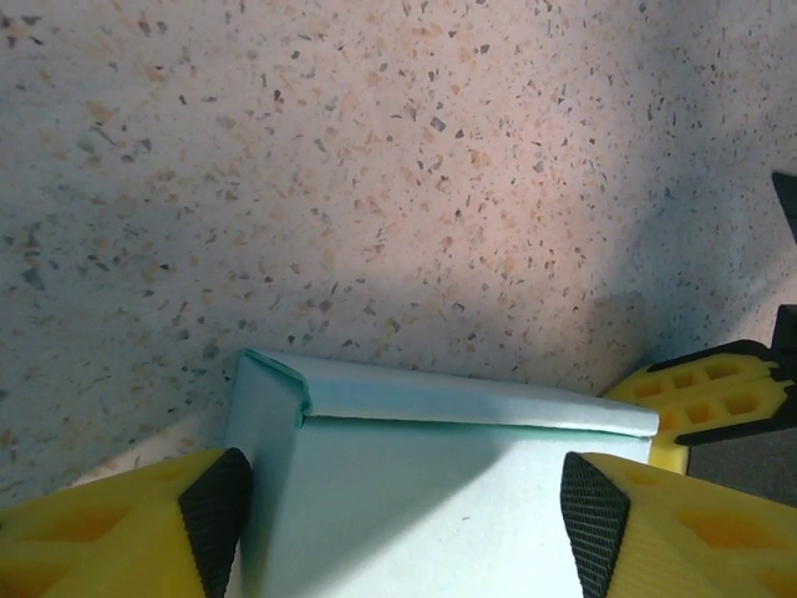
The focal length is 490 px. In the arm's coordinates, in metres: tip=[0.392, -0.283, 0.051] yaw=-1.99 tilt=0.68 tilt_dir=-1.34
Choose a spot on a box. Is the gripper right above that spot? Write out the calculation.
Box: at (424, 498)
Going straight down, the gripper lands at: (405, 476)
Error right in the picture ≈ 0.002 m
Error up in the picture ≈ -0.002 m
Picture right, in the arm's axes = (cos(yaw), sin(yaw)) = (cos(-1.99), sin(-1.99)) = (-0.407, -0.913)
Picture up, in the arm's axes = (-sin(yaw), cos(yaw)) = (0.913, -0.407)
Move = error right * picture right + error up * picture up = 0.002 * (-0.407, -0.913) + (-0.002) * (0.913, -0.407) = (-0.003, -0.001) m
Target = tip + move = (0.392, -0.283) + (-0.003, -0.001) = (0.389, -0.284) m
Distance to move = sqrt((-0.003)^2 + (-0.001)^2) = 0.003 m
Lined up (within 0.02 m)? 0.003 < 0.02, so yes
